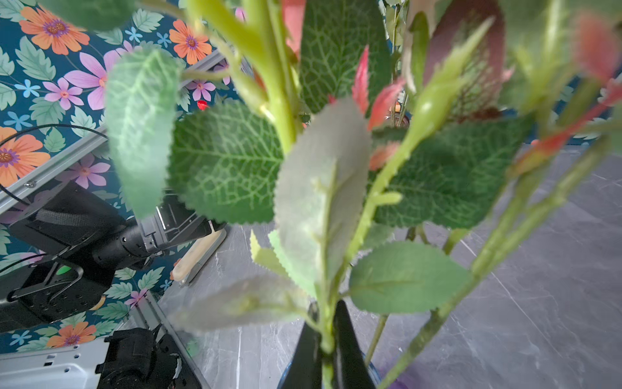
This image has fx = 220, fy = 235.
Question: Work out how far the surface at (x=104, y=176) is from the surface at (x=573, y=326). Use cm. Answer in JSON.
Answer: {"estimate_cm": 99.0}

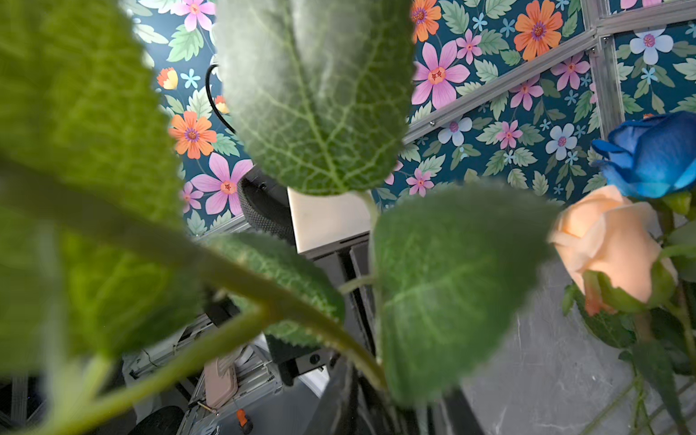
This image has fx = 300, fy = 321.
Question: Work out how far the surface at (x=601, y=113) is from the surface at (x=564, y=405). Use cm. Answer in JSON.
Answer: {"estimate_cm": 60.2}

